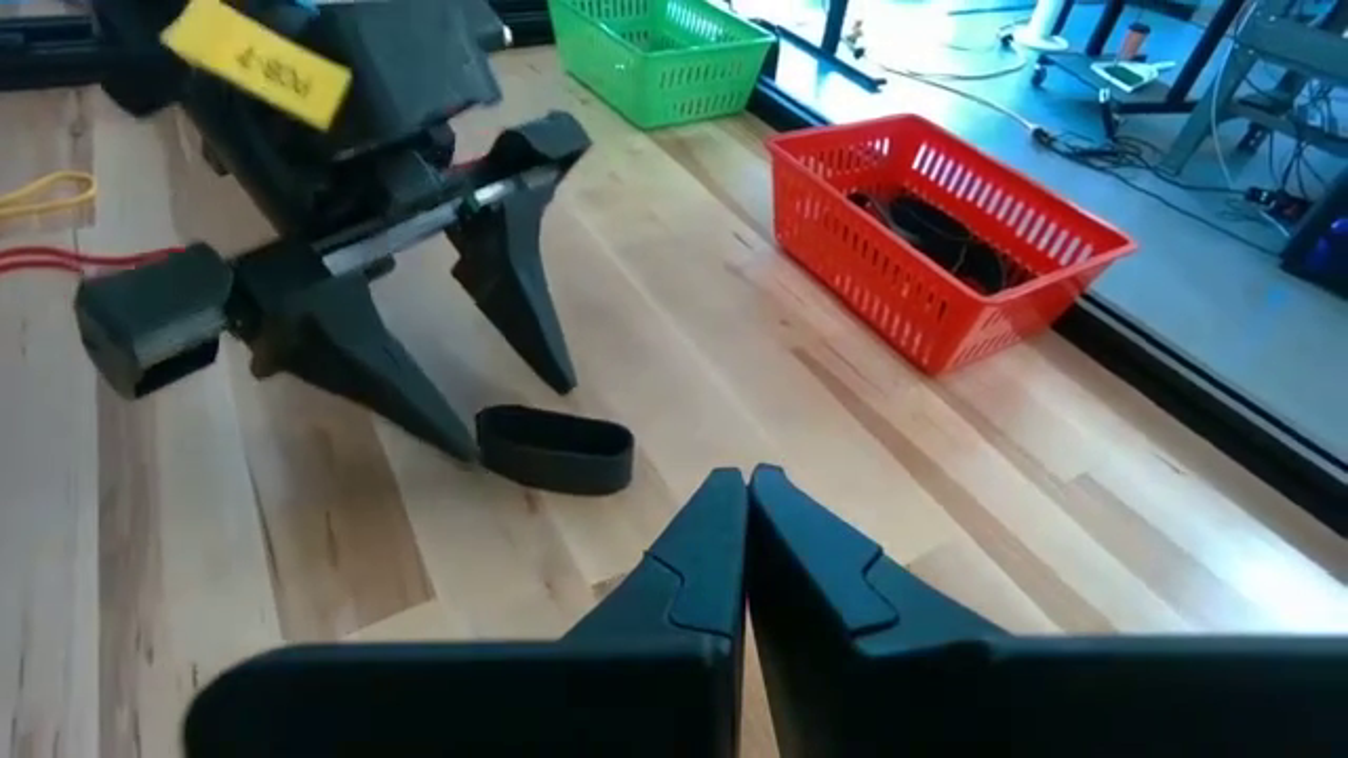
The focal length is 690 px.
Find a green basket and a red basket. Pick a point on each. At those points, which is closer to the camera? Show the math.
Green basket: at (662, 53), depth: about 43.0 cm
Red basket: at (948, 325), depth: about 29.0 cm
Compare the depths: 29.0 < 43.0
Closer: red basket
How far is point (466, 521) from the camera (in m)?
0.237
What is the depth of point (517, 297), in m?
0.264
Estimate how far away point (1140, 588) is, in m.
0.246
